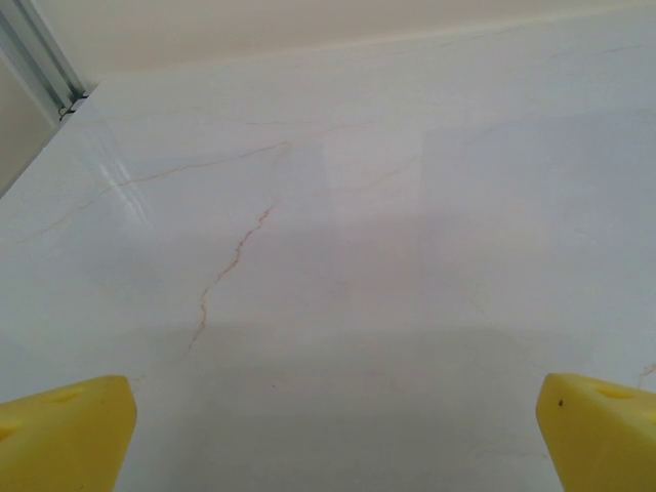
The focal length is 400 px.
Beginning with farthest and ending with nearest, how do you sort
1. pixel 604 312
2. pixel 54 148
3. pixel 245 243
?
pixel 54 148, pixel 245 243, pixel 604 312

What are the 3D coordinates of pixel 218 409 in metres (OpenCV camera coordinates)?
(-0.045, 0.068, 0.166)

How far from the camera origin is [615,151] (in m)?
0.237

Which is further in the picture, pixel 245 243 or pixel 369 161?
pixel 369 161

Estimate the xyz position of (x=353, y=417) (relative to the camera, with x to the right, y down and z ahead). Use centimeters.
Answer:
(0.9, 6.7, 15.6)

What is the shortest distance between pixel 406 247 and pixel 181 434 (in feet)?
0.439

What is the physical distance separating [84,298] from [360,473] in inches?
6.76

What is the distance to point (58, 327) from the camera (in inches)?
8.19

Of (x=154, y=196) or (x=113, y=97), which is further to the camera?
(x=113, y=97)

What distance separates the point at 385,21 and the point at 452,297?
329 millimetres

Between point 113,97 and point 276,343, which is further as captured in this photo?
point 113,97

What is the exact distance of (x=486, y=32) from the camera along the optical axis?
0.373 metres

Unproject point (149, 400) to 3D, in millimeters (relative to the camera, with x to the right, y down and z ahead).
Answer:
(-78, 67, 173)

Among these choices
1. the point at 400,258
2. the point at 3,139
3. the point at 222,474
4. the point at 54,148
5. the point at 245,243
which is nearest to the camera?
the point at 222,474

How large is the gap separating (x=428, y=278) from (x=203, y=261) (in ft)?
0.401

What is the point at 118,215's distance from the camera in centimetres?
26.5

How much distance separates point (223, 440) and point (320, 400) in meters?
0.040

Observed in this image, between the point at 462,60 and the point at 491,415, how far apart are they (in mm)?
297

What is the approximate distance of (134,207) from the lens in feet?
0.882

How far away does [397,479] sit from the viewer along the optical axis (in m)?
0.139

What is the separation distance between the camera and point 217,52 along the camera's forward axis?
42.7 centimetres

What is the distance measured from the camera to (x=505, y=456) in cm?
13.9

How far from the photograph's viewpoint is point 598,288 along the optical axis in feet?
0.583
